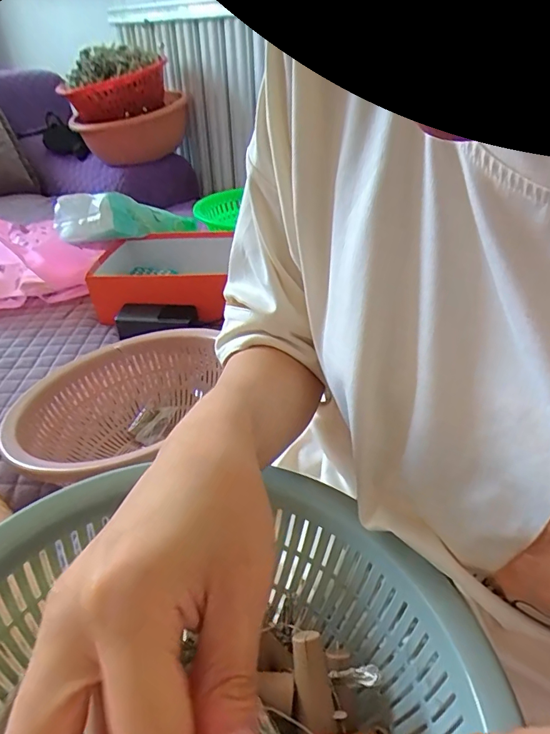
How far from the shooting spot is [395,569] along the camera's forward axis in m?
0.280

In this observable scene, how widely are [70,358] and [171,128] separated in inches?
37.05

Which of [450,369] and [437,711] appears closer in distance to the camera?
[450,369]

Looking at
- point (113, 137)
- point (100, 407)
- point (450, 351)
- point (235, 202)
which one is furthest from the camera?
point (113, 137)

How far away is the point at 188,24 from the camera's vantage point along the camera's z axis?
1260 mm

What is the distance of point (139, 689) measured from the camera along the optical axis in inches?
4.42

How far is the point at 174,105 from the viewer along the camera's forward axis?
1.331m

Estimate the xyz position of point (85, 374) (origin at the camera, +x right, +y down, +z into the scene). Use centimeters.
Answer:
(-25.4, 1.1, 63.2)

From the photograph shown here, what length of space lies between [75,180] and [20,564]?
137.2cm

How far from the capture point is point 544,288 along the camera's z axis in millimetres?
181

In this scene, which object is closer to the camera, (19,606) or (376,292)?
(376,292)

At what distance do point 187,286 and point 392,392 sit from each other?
596 millimetres

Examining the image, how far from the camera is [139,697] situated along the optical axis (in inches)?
4.39

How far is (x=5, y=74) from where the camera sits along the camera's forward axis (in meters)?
1.514

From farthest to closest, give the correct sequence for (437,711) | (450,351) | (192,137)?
1. (192,137)
2. (437,711)
3. (450,351)

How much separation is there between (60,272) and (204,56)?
2.524ft

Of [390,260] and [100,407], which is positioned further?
[100,407]

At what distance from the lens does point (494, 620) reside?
0.855 ft

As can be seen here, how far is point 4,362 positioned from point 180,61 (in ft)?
3.356

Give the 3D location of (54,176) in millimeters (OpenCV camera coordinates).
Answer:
(-696, -600, 1481)

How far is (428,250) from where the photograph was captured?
20.9 centimetres

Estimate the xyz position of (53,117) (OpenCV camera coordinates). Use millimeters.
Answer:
(-705, -793, 1495)

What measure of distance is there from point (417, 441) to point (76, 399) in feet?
1.815
